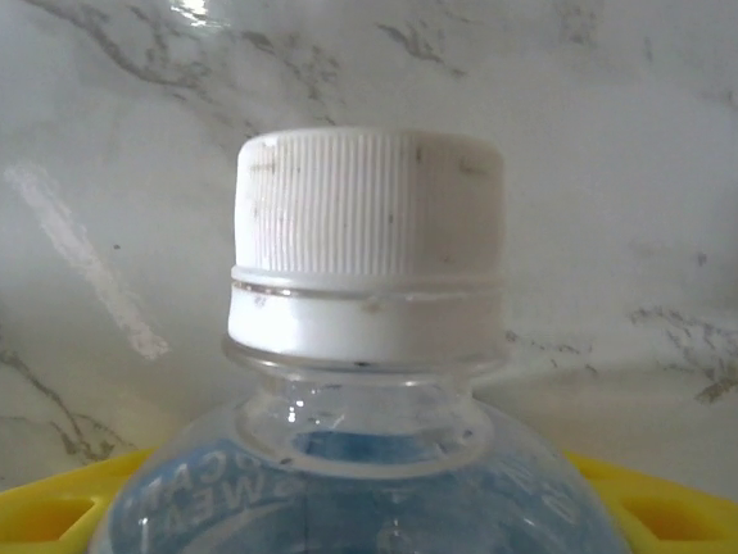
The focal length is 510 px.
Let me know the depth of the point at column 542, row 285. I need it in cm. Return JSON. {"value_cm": 9.5}
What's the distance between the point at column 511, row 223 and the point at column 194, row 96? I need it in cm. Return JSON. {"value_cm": 6.2}
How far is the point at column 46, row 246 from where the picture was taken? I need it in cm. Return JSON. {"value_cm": 8.9}
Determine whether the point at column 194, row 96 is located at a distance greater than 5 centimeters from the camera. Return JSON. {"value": true}
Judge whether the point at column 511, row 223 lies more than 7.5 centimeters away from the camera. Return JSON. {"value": true}
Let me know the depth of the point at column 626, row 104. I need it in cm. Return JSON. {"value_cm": 9.4}
